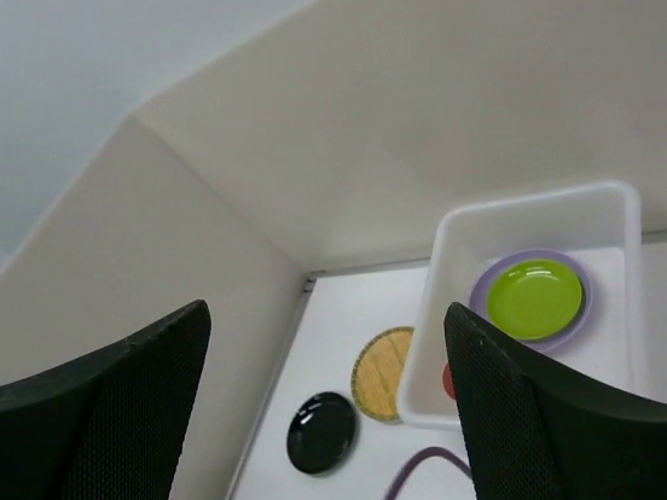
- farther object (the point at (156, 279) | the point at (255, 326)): the point at (255, 326)
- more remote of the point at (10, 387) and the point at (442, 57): the point at (442, 57)
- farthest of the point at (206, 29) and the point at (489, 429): the point at (206, 29)
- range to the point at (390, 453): 770 mm
